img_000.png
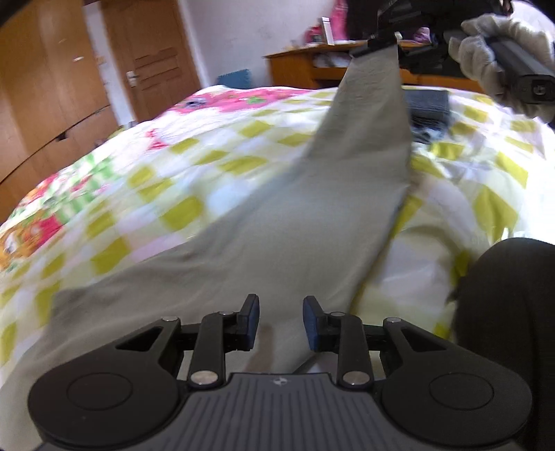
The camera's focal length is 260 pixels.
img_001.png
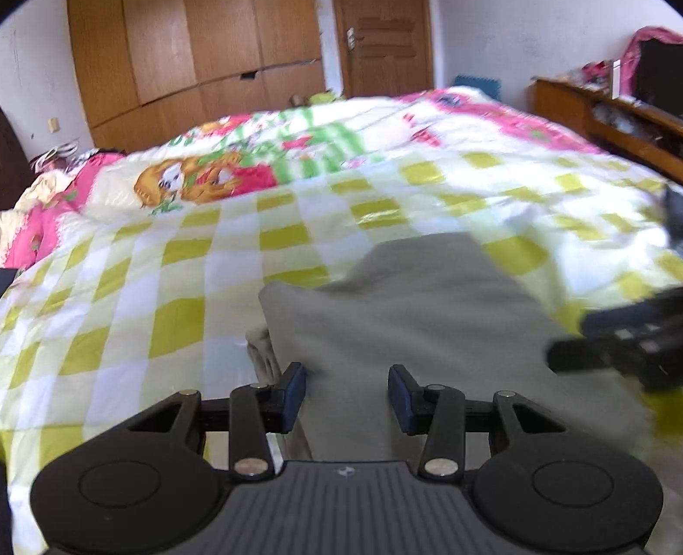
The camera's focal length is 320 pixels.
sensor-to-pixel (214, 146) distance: 31.0 in
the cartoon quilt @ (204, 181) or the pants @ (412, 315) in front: The pants
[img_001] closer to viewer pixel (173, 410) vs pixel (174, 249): Pixel (173, 410)
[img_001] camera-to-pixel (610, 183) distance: 15.6 in
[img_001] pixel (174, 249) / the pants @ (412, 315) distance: 10.7 in
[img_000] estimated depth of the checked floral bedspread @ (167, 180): 15.2 in
